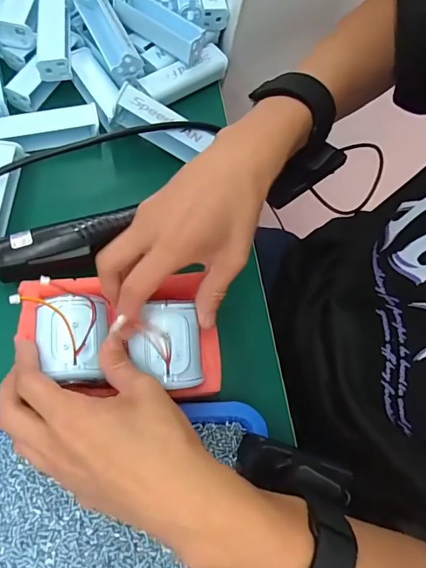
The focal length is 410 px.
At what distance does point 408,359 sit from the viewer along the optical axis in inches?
13.09

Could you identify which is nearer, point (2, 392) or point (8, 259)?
point (2, 392)

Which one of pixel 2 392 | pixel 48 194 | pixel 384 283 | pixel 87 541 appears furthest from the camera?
pixel 48 194

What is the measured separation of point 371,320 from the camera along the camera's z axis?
0.36 meters

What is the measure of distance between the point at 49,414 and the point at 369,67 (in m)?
0.34

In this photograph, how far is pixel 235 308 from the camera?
337 millimetres

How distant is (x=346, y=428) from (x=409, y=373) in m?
0.09

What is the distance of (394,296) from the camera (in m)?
0.33

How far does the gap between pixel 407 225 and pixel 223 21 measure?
0.31 m

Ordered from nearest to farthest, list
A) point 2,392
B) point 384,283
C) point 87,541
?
point 2,392 < point 87,541 < point 384,283

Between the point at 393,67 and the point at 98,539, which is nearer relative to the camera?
the point at 98,539

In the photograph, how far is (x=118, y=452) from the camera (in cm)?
21.5

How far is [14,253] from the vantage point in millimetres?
310

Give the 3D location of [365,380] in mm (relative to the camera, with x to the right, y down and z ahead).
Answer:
(120, 77, 356)

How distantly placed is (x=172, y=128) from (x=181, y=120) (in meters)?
0.01

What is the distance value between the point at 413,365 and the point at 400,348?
0.02 m

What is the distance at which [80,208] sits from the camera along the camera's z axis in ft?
1.31

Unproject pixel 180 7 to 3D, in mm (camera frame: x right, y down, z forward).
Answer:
(-34, -286, 413)

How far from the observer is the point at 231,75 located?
1.548 ft

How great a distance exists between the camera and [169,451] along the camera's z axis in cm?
21.8

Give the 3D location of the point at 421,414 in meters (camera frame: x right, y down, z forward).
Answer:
(0.141, 0.089, 0.311)

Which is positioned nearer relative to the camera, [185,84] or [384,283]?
[384,283]

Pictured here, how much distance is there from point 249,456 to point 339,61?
30.1 cm
